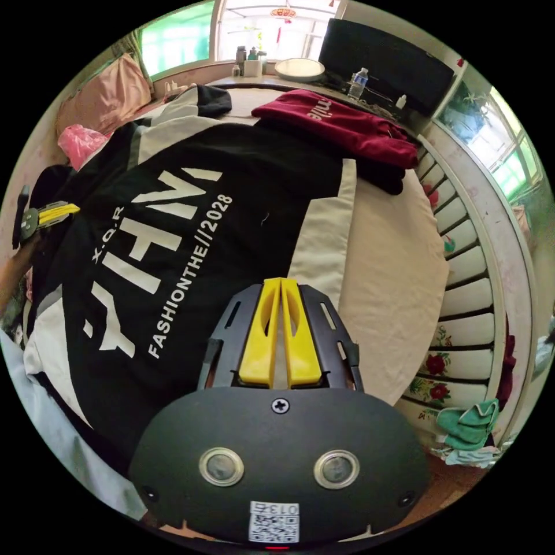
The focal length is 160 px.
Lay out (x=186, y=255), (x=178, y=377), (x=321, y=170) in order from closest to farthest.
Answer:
1. (x=178, y=377)
2. (x=186, y=255)
3. (x=321, y=170)

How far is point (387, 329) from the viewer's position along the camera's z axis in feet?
0.61

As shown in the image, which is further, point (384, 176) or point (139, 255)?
point (384, 176)

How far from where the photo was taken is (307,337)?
75mm

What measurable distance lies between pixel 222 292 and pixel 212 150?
23.4cm

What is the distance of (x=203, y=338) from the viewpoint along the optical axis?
0.13 metres

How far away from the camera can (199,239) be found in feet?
0.54

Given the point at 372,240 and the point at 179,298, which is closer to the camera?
the point at 179,298

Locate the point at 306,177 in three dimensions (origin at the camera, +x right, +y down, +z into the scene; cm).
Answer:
(4.0, -15.0, 20.3)

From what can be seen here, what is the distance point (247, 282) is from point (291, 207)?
109 mm

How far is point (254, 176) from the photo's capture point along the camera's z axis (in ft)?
0.64

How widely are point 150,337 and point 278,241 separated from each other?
170 millimetres

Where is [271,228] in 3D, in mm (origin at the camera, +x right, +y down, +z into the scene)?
(-8, -62, 180)

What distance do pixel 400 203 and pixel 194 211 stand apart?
0.38m

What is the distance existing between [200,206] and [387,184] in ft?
1.13

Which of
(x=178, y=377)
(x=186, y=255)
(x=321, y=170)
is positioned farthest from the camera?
(x=321, y=170)

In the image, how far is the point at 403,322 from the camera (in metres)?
0.19

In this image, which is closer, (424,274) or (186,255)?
(186,255)

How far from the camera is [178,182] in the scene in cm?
18.3

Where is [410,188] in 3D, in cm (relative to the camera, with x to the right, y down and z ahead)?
(34.1, -24.2, 29.4)

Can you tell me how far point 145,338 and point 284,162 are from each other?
0.29 meters

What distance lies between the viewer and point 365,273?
20.4 cm

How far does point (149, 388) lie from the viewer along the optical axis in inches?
4.33
